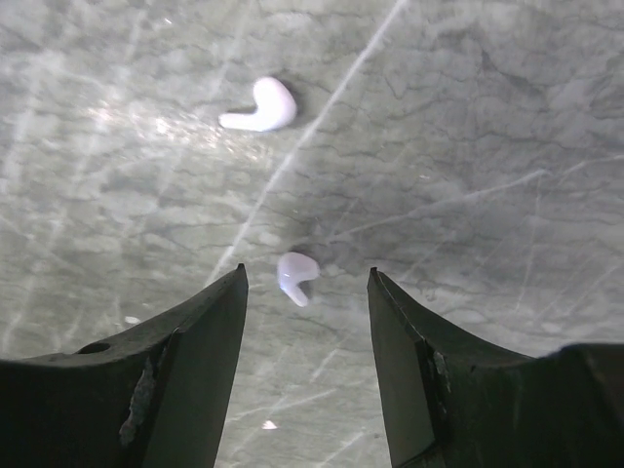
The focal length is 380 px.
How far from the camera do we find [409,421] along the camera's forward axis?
0.079 metres

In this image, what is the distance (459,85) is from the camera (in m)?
0.141

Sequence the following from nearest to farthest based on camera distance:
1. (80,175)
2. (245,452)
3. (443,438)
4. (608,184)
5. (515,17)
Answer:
1. (443,438)
2. (515,17)
3. (608,184)
4. (80,175)
5. (245,452)

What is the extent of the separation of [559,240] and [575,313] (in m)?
0.042

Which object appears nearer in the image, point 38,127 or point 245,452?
point 38,127

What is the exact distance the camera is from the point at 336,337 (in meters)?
0.201

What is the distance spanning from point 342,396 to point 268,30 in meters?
0.190

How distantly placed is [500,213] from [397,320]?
0.305 feet

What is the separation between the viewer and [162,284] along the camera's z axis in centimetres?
19.8

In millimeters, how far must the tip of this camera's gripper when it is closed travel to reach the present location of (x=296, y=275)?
32

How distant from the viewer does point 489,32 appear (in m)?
0.132

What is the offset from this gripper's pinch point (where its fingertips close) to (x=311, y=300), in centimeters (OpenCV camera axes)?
(0.2, 1.6, 4.3)

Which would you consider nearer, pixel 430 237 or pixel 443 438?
pixel 443 438

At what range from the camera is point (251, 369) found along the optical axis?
219mm

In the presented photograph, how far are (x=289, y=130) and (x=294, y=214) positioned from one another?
0.038 m

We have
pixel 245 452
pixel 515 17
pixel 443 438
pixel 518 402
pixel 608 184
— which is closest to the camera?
pixel 518 402

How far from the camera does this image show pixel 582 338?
0.186m

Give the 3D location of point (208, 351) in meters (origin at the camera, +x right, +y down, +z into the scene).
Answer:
(-0.029, 0.031, 0.099)

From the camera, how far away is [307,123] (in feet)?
0.501

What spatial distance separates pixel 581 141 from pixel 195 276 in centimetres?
17.9

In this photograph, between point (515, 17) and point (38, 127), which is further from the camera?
point (38, 127)

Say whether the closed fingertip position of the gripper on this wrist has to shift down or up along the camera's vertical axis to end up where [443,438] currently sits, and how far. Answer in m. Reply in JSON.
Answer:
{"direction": "down", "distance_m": 0.017}

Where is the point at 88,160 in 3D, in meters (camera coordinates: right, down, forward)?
(-0.103, -0.032, 0.170)

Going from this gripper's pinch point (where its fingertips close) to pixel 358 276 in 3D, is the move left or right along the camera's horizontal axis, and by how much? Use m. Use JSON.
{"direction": "right", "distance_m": 0.024}

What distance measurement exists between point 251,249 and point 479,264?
105 mm

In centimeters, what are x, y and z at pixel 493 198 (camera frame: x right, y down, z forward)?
(7.3, -1.4, 15.9)

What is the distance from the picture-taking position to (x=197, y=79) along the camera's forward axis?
149 mm
